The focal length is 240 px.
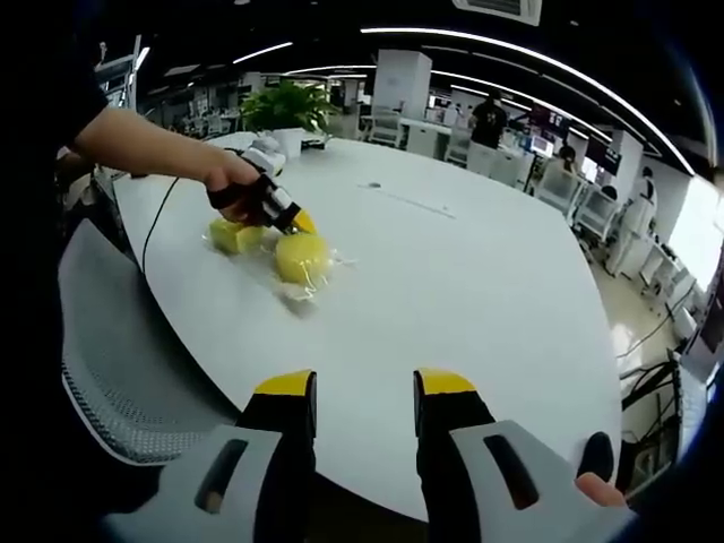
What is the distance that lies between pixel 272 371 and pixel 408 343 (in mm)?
161

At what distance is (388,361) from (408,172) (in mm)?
718

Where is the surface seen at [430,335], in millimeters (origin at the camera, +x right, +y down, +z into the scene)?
(83, 85, 283)

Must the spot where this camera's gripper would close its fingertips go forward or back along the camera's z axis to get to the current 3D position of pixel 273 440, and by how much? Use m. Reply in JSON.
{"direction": "back", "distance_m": 0.075}

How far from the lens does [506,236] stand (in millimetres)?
509

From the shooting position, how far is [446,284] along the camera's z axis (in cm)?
35.9

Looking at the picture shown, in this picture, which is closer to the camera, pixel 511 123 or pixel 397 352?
pixel 397 352

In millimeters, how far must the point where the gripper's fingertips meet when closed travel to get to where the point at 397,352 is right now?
143

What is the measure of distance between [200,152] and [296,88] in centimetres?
61.8

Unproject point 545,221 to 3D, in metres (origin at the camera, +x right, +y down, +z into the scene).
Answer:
(0.641, -0.162, 0.654)

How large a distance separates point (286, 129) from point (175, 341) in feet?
2.574

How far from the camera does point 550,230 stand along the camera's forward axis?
59.9 centimetres

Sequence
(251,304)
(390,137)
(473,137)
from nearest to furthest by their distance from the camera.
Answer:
(251,304) < (473,137) < (390,137)

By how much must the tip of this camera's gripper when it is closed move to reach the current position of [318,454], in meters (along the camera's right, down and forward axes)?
(-0.053, 0.114, 0.037)

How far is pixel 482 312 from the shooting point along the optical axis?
0.317 meters

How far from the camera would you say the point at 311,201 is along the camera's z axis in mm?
541

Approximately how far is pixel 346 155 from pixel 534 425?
3.382ft

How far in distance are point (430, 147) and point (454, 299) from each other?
3.088m

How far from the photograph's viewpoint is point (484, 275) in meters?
0.385

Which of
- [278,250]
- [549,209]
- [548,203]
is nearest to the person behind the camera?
[278,250]

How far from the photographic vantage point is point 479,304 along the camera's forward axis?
32.9cm

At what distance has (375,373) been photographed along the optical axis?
0.783 feet

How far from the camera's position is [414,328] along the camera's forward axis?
290 mm

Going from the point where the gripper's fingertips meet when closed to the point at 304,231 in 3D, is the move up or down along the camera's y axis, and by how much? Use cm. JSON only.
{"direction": "up", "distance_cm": 11.1}

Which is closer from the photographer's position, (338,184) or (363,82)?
(338,184)

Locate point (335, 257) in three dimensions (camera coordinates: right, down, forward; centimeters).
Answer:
(-4.7, -1.6, 38.7)
